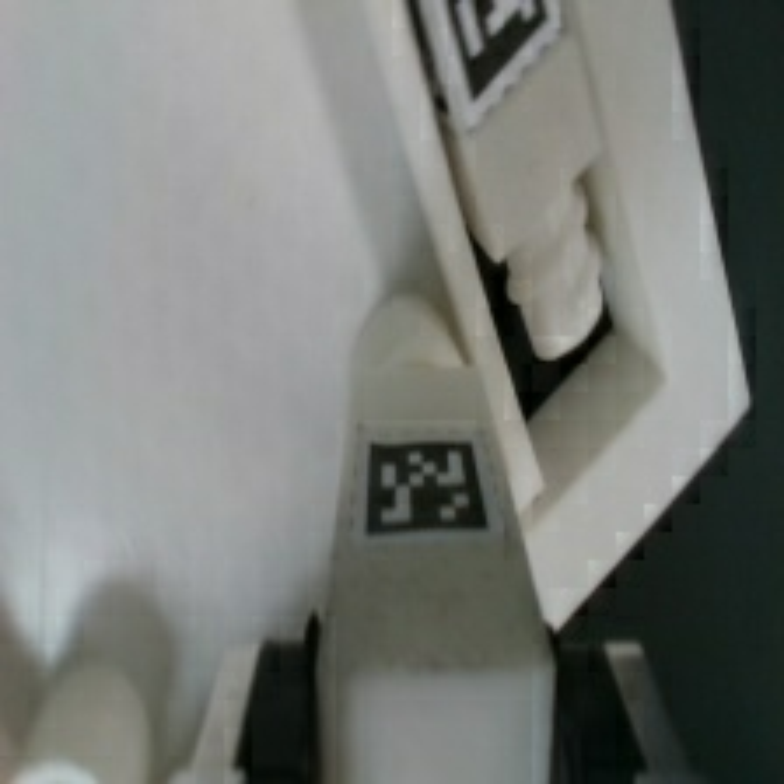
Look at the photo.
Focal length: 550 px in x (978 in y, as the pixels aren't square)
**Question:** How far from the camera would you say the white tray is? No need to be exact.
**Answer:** 0.15 metres

